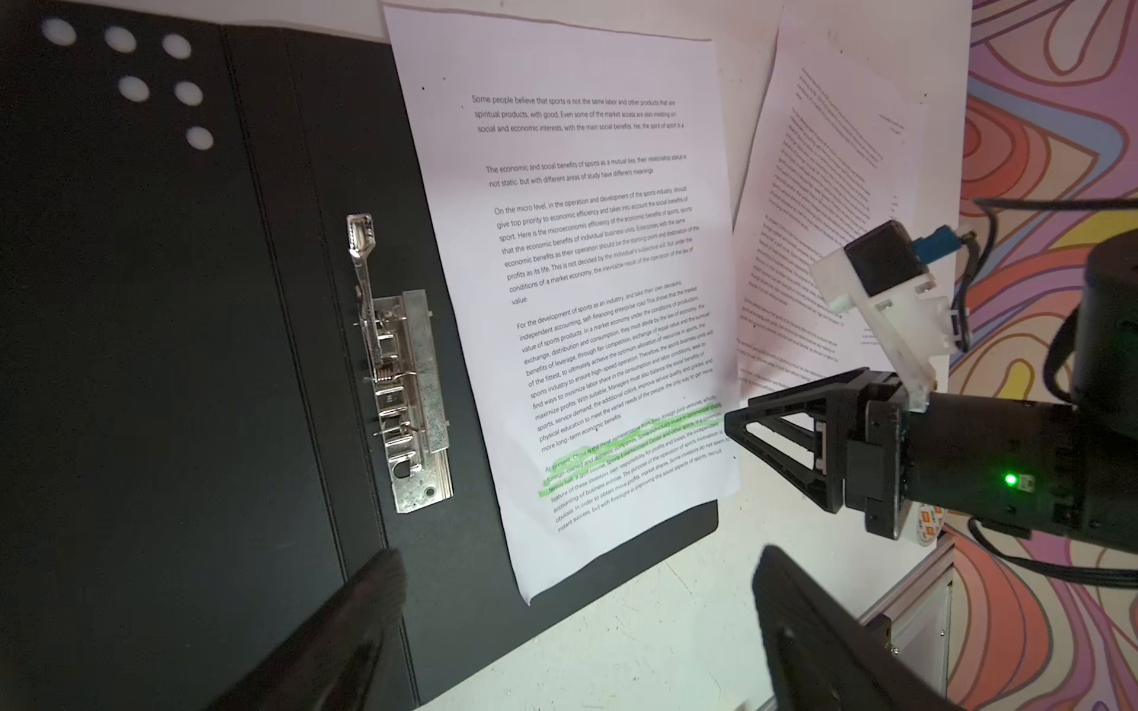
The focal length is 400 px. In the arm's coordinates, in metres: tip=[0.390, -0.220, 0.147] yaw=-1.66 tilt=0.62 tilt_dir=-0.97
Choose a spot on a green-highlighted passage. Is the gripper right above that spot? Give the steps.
Green-highlighted passage: pixel (587, 460)
Spot straight below the gripper: (444, 434)
Gap right in the image ~ 0.088 m
Gap up in the image ~ -0.028 m
Image right, in the arm's axes = (cos(yaw), sin(yaw)) = (cos(-1.66), sin(-1.66)) = (-0.089, -0.996)
Image up, in the arm's axes = (-sin(yaw), cos(yaw)) = (0.996, -0.089)
Move = gap right * image right + gap up * image up = 0.088 * (-0.089, -0.996) + (-0.028) * (0.996, -0.089) = (-0.036, -0.085) m
Goal = tip + move = (0.390, -0.220) + (-0.036, -0.085) = (0.354, -0.305) m
Distance to move = sqrt((-0.036)**2 + (-0.085)**2) = 0.092 m
Lined up (within 0.02 m)? 0.092 >= 0.02, so no
